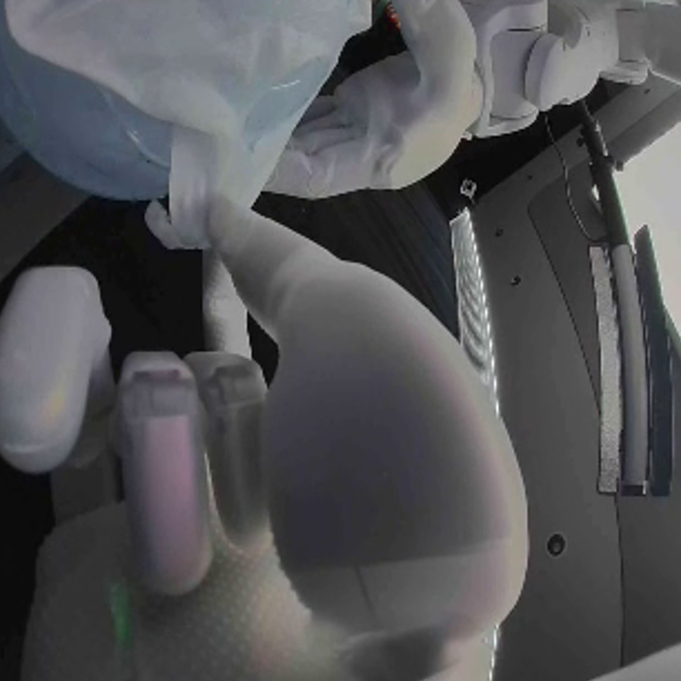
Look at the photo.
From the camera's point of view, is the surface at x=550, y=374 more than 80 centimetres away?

Yes.

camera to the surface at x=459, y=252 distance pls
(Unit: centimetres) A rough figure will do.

Roughly 216 centimetres.

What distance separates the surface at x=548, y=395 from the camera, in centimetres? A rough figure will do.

The depth is 129 centimetres.

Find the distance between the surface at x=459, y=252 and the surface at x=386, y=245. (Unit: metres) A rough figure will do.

I get 1.01 metres.

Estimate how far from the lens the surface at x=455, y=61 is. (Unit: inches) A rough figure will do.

Roughly 6 inches from the viewpoint.

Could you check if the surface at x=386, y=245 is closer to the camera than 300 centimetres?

Yes.

